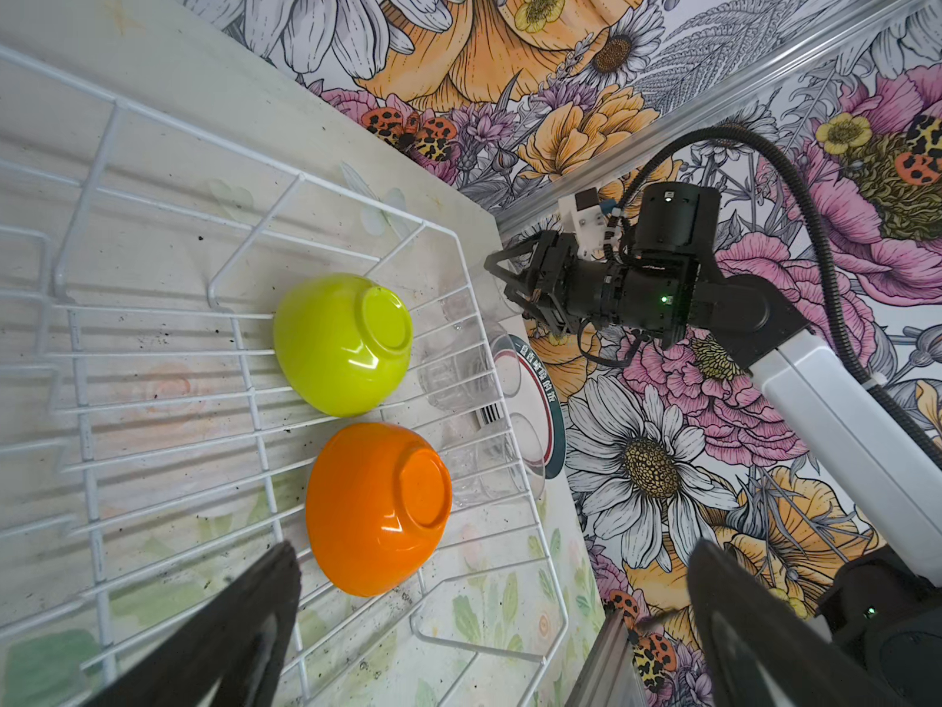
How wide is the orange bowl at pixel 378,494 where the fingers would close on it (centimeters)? 9.5 centimeters
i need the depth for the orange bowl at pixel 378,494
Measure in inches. 10.2 inches
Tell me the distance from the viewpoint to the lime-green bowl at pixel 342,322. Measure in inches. 11.0 inches
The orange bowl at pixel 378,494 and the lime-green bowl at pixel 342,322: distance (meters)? 0.112 meters
